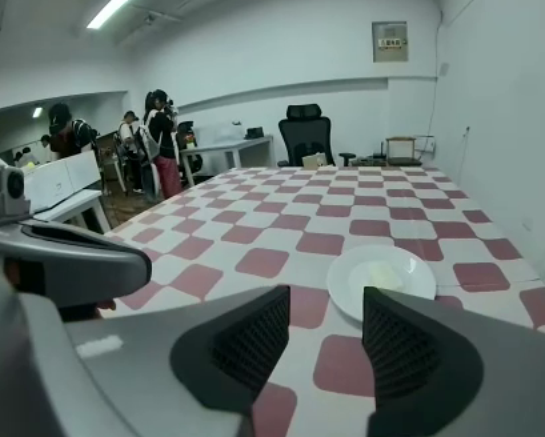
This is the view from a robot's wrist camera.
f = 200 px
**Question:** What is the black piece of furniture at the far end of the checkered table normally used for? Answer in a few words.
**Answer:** Sitting on

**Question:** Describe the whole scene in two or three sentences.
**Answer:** A gripper with dark, ridged fingertips reaches over a table covered in a checkered pattern of dull pink and white, with a white plate on it. An empty black office chair stands at the far end of the table. Several people are gathered on the left side of the white-walled room, near other tables.

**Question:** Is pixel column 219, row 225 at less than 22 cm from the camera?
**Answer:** nope

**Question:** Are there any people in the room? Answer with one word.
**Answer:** Yes

